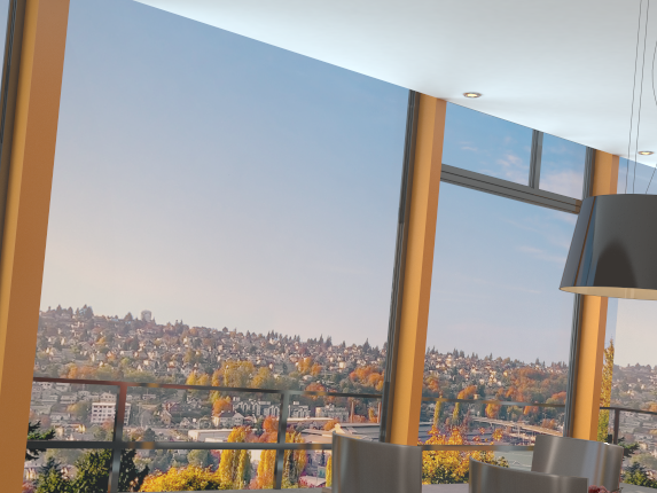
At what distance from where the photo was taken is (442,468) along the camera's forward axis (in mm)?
7747

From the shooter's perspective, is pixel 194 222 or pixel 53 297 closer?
pixel 53 297

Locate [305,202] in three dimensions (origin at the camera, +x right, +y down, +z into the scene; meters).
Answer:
(-0.16, -0.29, 6.87)

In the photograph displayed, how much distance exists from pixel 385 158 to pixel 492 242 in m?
1.32

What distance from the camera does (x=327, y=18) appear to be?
231 inches

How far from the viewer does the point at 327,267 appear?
276 inches

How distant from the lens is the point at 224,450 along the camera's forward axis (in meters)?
6.39

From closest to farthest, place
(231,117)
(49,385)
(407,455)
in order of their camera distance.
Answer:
(407,455)
(49,385)
(231,117)

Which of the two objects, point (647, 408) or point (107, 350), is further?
point (647, 408)

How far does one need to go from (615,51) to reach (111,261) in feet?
10.4

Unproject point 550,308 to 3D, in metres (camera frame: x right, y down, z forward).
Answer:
(1.86, 0.53, 8.66)

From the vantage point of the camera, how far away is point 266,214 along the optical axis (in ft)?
21.8

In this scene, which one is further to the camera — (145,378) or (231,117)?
(231,117)

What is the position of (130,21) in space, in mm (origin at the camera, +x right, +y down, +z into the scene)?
(-1167, -1321, 5996)

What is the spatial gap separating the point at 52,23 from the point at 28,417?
2117 millimetres

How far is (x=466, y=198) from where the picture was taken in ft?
26.1

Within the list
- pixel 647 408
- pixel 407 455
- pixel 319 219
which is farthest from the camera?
pixel 647 408

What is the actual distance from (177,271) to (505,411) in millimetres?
3346

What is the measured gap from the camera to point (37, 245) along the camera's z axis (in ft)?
17.6

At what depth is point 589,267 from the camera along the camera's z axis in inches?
149

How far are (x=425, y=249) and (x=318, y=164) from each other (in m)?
1.05

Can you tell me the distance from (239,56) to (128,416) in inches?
93.3

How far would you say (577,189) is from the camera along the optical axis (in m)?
8.91
